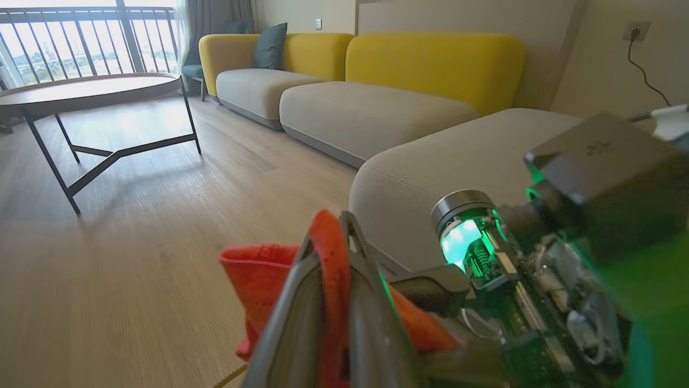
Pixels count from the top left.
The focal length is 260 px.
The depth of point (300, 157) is 161.4 cm.
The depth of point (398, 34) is 167.2 cm.
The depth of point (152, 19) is 293.2 cm.
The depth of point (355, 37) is 197.3 cm.
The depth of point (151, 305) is 72.1 cm.
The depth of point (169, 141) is 149.3 cm.
